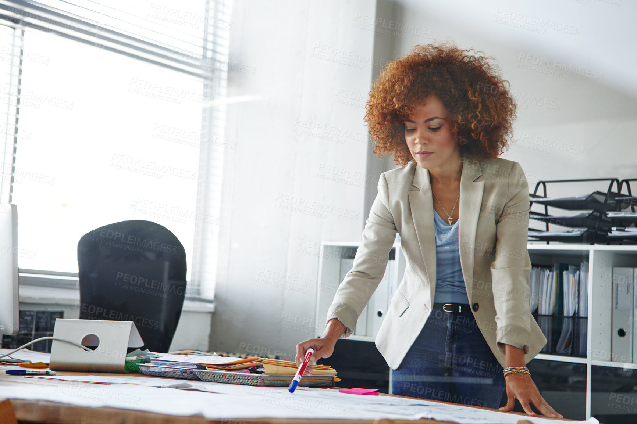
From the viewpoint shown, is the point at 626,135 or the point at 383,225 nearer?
the point at 383,225

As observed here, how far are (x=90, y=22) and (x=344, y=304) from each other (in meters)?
2.78

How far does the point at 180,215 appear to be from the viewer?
11.7ft

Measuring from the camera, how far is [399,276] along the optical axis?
8.43 feet

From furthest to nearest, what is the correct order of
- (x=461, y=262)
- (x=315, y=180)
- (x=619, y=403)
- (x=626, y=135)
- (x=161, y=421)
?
(x=315, y=180)
(x=626, y=135)
(x=619, y=403)
(x=461, y=262)
(x=161, y=421)

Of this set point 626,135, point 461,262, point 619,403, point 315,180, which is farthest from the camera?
point 315,180

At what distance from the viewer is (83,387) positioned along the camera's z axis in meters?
0.89

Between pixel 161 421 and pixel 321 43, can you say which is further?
pixel 321 43

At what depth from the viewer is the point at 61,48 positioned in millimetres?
3078

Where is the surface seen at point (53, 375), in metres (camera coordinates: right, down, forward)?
(-0.54, 0.33, 1.06)

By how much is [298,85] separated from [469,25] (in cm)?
115

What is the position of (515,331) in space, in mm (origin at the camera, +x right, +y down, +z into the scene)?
(443, 270, 1170)

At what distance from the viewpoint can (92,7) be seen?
10.6 ft

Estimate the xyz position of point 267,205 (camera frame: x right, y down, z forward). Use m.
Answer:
(-0.35, -0.04, 3.57)

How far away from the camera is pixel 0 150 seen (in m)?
2.81

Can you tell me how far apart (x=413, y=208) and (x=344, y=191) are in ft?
5.93

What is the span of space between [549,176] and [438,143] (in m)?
1.55

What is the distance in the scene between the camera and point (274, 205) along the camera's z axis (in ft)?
11.6

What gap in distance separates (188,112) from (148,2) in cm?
76

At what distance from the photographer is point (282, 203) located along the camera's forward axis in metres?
3.51

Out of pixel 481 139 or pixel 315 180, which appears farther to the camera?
pixel 315 180

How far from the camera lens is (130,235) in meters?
2.26

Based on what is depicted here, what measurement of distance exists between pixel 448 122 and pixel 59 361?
1135mm
